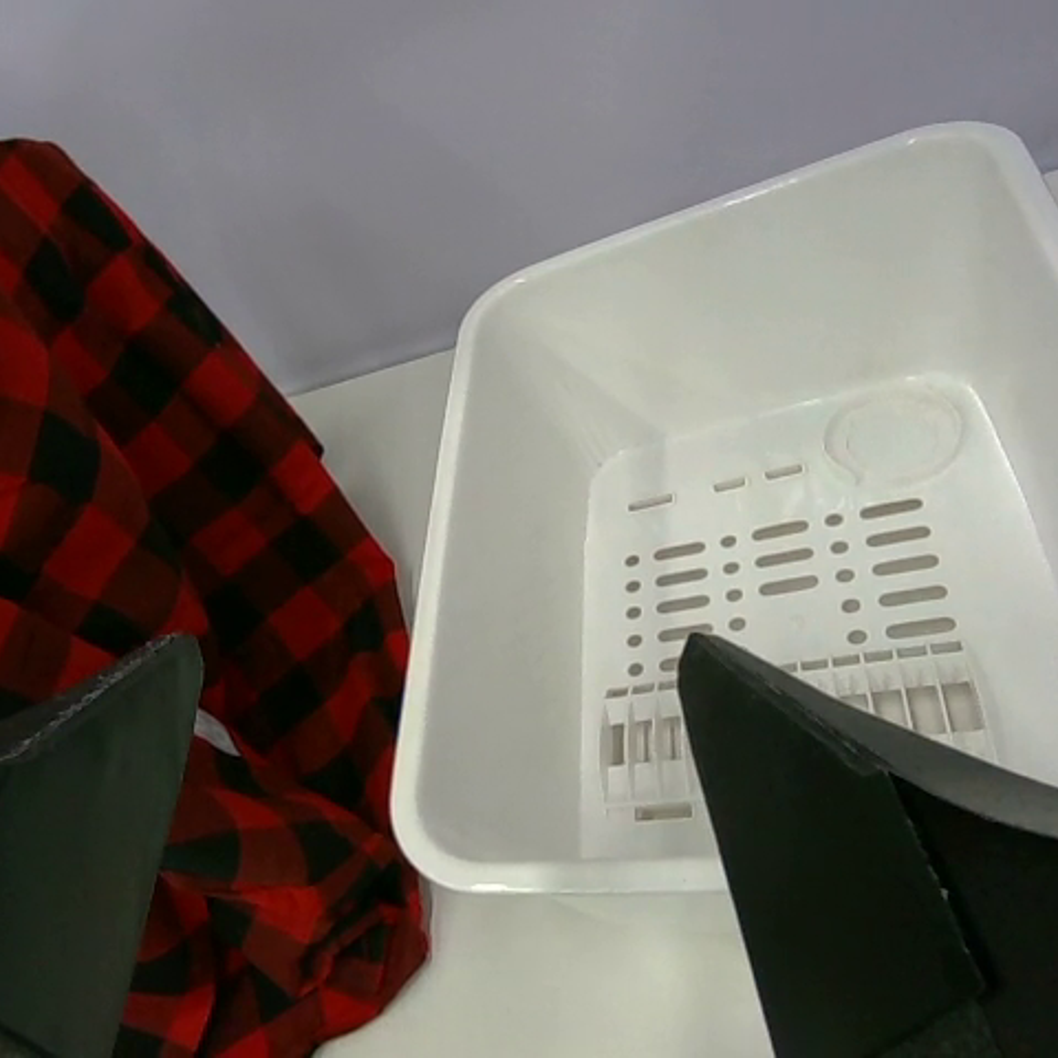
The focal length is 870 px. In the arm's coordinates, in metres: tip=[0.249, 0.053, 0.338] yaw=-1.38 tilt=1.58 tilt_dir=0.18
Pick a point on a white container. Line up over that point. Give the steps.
White container: at (880, 331)
Spot straight below the gripper: (790, 1012)
Offset right in the image ≈ 0.143 m
Offset up in the image ≈ 0.322 m
Image right, in the arm's axes = (cos(yaw), sin(yaw)) = (cos(-1.38), sin(-1.38)) = (0.190, -0.982)
Image up, in the arm's axes = (-sin(yaw), cos(yaw)) = (0.982, 0.190)
Move = offset right × image right + offset up × image up = 0.143 × (0.190, -0.982) + 0.322 × (0.982, 0.190) = (0.343, -0.079) m
Goal = tip + move = (0.249, 0.053) + (0.343, -0.079) = (0.592, -0.026) m
Length of the move = √(0.343² + (-0.079)²) = 0.352 m
Lined up before the move (within 0.02 m)? 0.352 ≥ 0.02, so no
